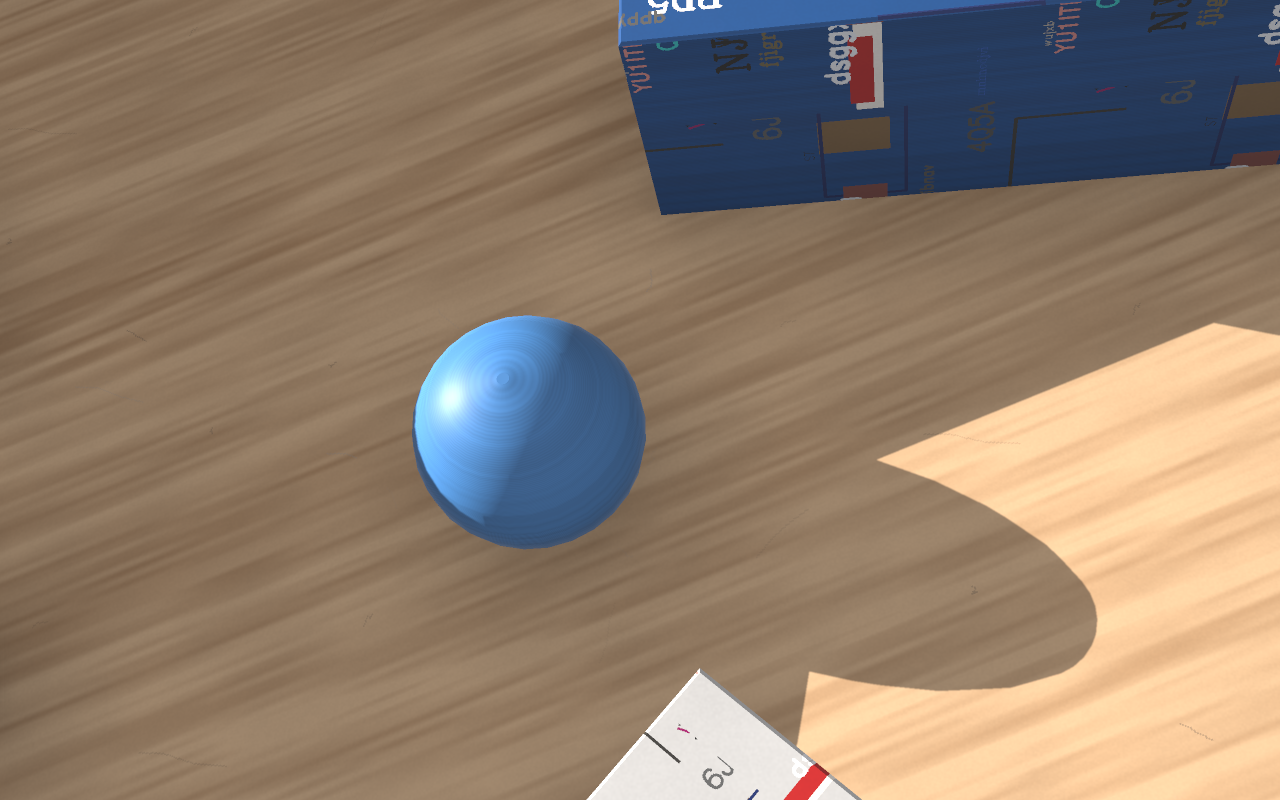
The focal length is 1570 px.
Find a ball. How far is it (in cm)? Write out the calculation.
Pixel: (528, 432)
Edge pixels: (477, 536), (580, 328)
Apparent size = sqrt((580 - 477)**2 + (536 - 328)**2) = 232 px
Actual size ~ 5.5 cm
Distance from the camera = focal length * actual size / apparent size = 1570 * 5.5 / 232 = 37.2 cm
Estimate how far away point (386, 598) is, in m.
0.401
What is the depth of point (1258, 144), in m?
0.409
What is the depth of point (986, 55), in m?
0.378
